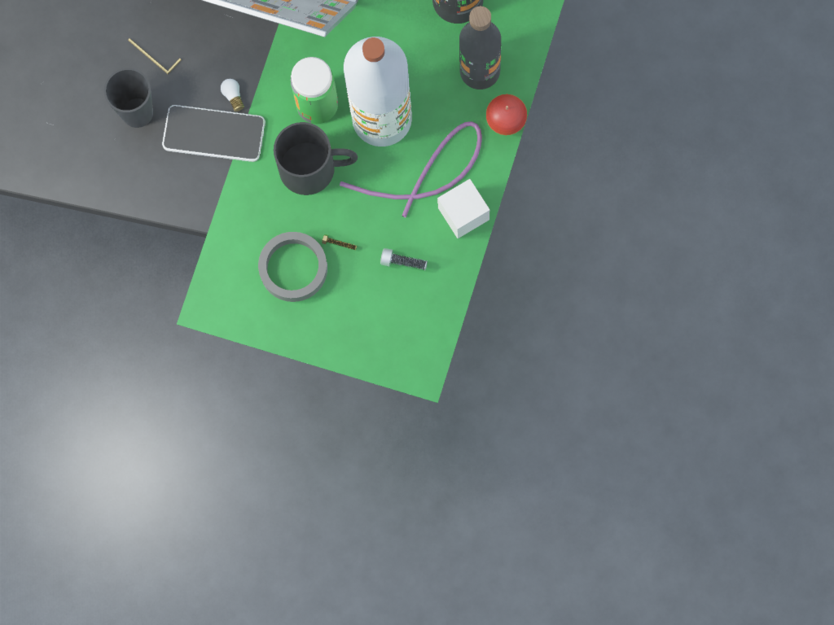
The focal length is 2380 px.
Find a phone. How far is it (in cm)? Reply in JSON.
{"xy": [213, 133], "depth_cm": 350.1}
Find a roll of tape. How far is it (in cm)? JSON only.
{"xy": [288, 240], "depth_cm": 344.9}
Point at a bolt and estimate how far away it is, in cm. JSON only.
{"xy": [401, 260], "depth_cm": 344.1}
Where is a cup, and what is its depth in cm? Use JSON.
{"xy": [129, 96], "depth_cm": 350.9}
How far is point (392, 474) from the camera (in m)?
4.028
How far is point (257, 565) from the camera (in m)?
3.998
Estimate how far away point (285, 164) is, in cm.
349.2
